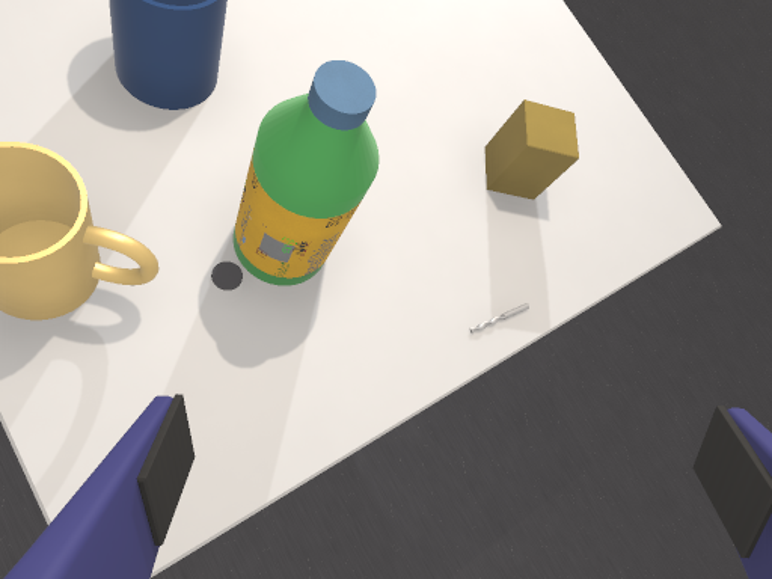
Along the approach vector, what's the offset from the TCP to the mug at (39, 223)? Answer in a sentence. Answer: Only counting the approach direction, the mug at (39, 223) is forward of the fingertip plane by 26 centimetres.
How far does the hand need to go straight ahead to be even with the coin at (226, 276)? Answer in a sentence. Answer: The fingertips would draw even with the coin at (226, 276) after a forward move of 27 centimetres.
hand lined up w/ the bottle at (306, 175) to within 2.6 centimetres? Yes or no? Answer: no
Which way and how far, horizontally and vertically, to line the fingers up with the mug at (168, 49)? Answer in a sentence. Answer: The planar move that aligns the end effector with the mug at (168, 49) is 15 centimetres left and 1 centimetre up.
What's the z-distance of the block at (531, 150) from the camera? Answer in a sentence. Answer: The range from the camera to the block at (531, 150) is 46 centimetres.
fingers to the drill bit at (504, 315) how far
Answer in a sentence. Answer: The gap between the jaw tips and the drill bit at (504, 315) is about 36 centimetres.
